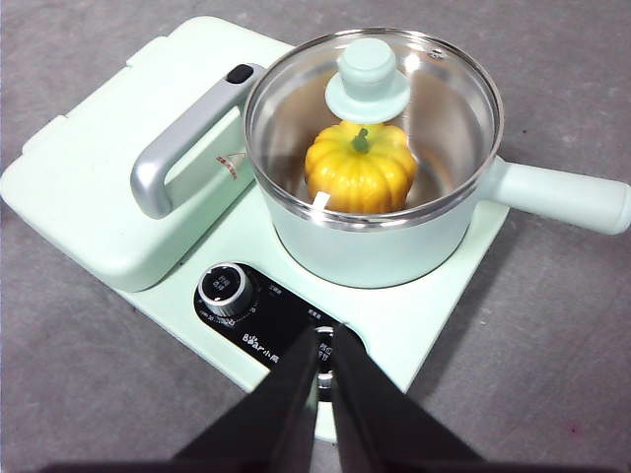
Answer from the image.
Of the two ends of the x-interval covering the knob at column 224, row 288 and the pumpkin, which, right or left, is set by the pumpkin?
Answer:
right
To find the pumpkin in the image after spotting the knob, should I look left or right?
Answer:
right
